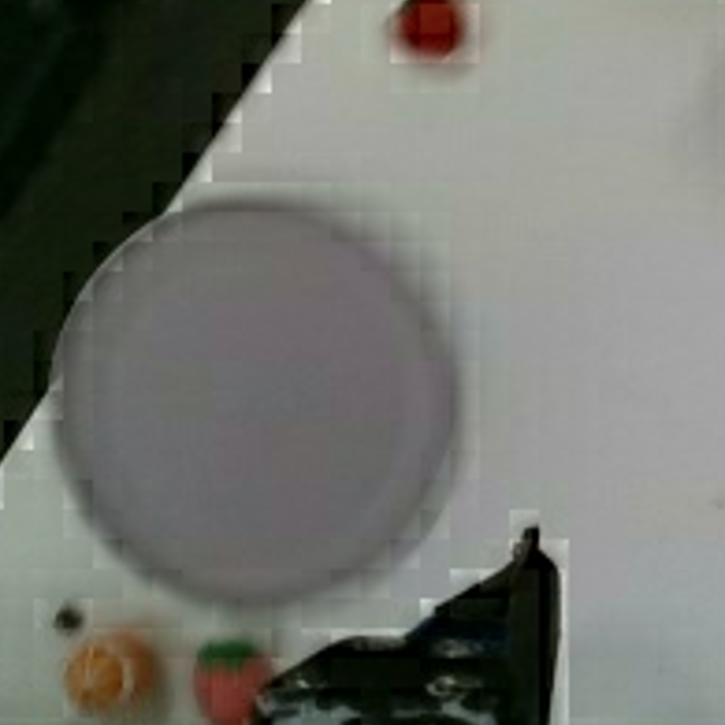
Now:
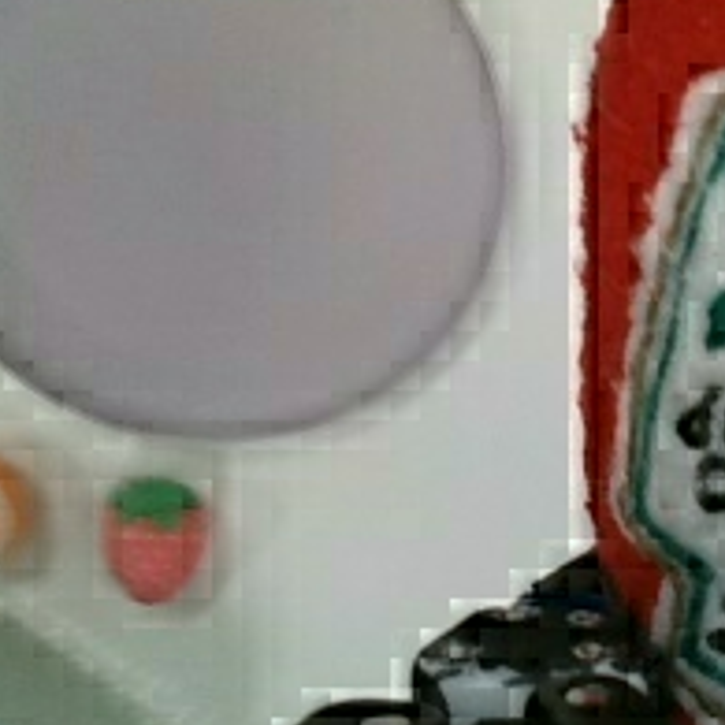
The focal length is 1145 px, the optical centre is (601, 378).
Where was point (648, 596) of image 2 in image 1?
moved
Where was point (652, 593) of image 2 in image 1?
moved
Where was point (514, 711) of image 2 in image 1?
on the gripper
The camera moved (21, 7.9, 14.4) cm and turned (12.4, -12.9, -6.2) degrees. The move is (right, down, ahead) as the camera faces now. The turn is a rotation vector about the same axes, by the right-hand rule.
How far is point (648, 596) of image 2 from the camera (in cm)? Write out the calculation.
Same point in image 1: it moved, so can't triangulate
Depth by eye ≈ 12.4 cm
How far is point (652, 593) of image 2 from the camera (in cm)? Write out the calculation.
Same point in image 1: it moved, so can't triangulate
Depth by eye ≈ 12.4 cm
